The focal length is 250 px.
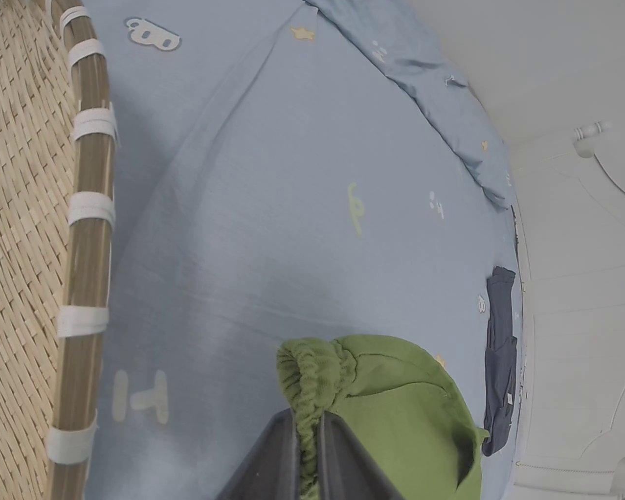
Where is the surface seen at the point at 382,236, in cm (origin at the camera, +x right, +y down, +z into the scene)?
(7.2, -1.5, 25.8)

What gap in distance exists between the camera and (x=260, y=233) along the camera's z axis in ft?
0.554

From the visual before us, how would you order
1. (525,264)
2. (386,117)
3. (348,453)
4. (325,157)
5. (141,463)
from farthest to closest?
(525,264) → (386,117) → (325,157) → (141,463) → (348,453)

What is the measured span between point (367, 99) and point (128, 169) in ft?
1.003

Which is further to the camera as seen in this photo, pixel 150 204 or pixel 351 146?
pixel 351 146

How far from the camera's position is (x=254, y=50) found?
21.0 cm

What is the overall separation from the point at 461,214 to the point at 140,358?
1.722 ft

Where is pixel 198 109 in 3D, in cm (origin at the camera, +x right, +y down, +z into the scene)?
(-7.9, -10.1, 16.0)

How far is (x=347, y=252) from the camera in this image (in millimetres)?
218

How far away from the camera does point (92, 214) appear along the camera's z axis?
4.7 cm

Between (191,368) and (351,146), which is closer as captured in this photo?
(191,368)

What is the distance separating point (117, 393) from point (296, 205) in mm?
167

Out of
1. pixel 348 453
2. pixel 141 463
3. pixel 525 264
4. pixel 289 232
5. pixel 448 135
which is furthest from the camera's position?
pixel 525 264

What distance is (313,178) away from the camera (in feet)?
0.702

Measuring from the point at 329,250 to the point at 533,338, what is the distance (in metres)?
0.964

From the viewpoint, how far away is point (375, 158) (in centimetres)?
28.7

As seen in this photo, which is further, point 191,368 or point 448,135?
point 448,135

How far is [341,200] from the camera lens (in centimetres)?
22.9

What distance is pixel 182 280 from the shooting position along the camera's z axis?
5.08 inches

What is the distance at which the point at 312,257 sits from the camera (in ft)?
0.631

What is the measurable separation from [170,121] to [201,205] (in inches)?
2.49

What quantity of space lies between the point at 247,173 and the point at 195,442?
0.173 meters

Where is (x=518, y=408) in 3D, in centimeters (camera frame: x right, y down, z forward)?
(69.1, 50.1, 59.3)
